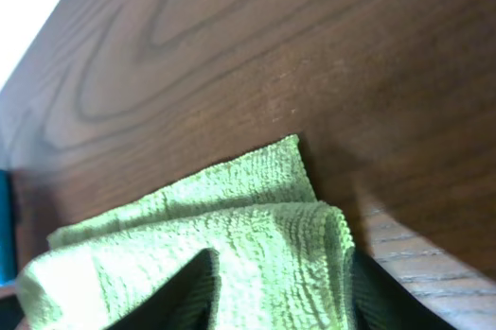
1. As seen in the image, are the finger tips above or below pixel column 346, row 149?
The finger tips appear below pixel column 346, row 149 in the image.
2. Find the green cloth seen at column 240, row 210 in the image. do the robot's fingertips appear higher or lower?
The robot's fingertips are lower in the image.
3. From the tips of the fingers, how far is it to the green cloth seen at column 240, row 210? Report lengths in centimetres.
It's 4.1cm.
